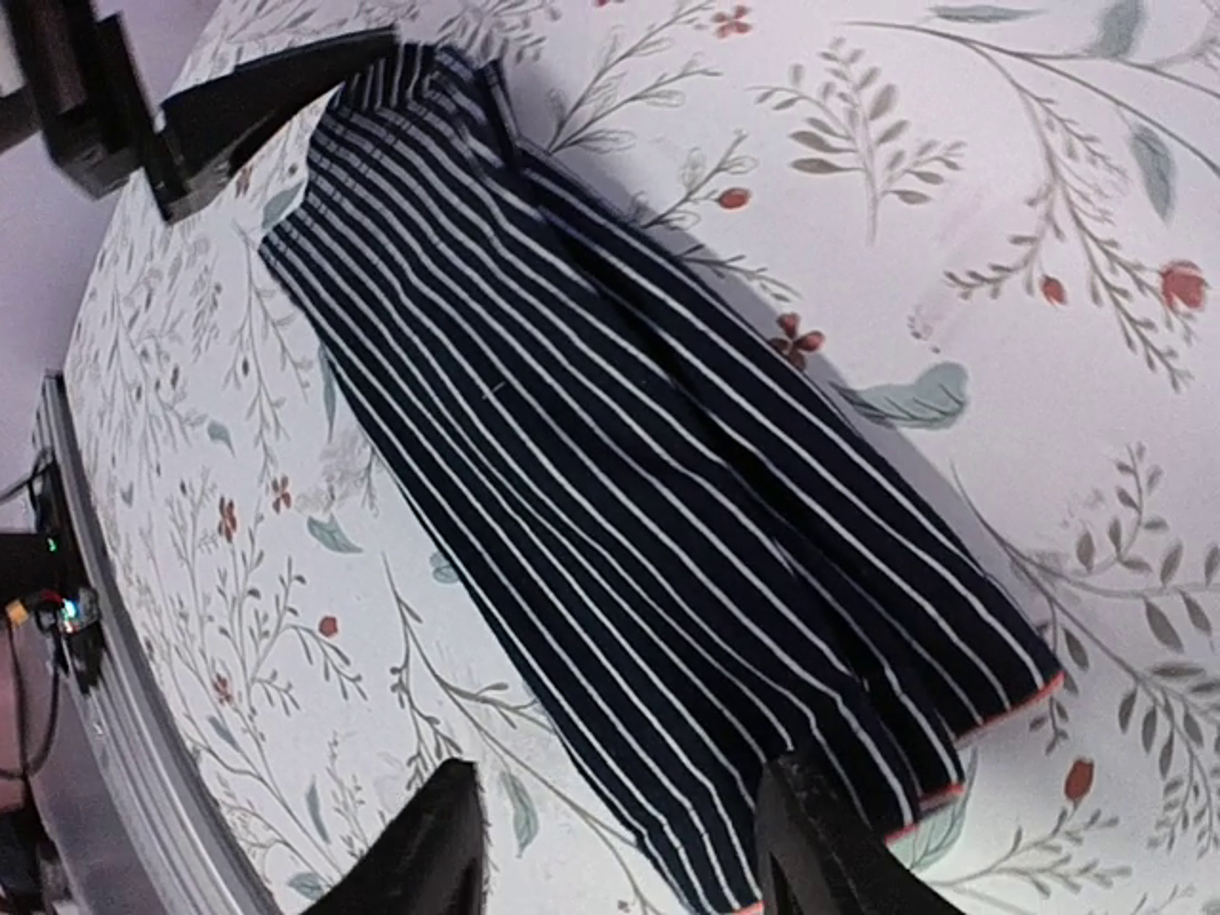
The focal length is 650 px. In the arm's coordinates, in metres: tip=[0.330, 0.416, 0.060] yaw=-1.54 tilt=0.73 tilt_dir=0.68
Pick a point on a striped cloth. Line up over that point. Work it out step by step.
Striped cloth: at (717, 589)
Where the gripper would land: (708, 721)
Gap right in the image: about 0.003 m
Gap up in the image: about 0.028 m
Image right, in the arm's axes = (cos(yaw), sin(yaw)) = (cos(-1.54), sin(-1.54)) = (0.031, -1.000)
Image up, in the arm's axes = (-sin(yaw), cos(yaw)) = (1.000, 0.031)
Move = gap right * image right + gap up * image up = 0.003 * (0.031, -1.000) + 0.028 * (1.000, 0.031) = (0.028, -0.002) m
New position = tip + move = (0.330, 0.416) + (0.028, -0.002) = (0.358, 0.414) m
Distance to move = sqrt(0.028^2 + (-0.002)^2) = 0.028 m
Lined up before the move (within 0.02 m)? 0.028 >= 0.02, so no
